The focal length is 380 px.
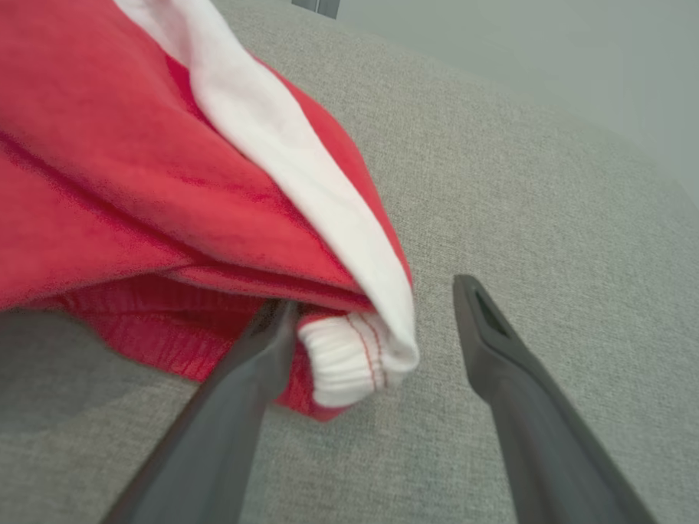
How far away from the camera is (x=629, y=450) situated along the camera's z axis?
14.9 centimetres

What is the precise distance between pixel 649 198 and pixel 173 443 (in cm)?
33.7

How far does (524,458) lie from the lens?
0.065m

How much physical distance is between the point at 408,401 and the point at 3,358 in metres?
0.127

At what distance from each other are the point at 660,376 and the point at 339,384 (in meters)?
0.172

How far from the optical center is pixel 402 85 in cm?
25.6

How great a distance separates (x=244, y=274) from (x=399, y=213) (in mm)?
102

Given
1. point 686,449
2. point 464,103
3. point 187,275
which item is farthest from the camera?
point 464,103

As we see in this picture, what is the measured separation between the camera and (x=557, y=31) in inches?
18.60

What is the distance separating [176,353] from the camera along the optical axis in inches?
4.72

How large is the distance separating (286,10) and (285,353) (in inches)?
11.21

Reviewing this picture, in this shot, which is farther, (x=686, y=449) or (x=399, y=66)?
(x=399, y=66)

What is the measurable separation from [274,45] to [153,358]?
202 mm

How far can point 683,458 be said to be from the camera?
0.154m

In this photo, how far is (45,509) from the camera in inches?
3.80

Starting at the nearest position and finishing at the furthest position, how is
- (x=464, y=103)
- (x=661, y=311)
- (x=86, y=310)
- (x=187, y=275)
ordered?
1. (x=187, y=275)
2. (x=86, y=310)
3. (x=661, y=311)
4. (x=464, y=103)

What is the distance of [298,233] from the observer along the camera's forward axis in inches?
3.91

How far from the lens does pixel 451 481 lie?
0.125m

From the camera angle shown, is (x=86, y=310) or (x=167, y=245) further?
(x=86, y=310)

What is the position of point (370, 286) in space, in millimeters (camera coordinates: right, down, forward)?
(6, 7, 98)

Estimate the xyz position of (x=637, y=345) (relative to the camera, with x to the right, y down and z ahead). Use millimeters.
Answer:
(144, 42, 181)

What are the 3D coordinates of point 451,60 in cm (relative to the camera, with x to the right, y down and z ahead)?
(14.4, -28.6, 52.2)

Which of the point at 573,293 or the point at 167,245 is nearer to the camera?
the point at 167,245
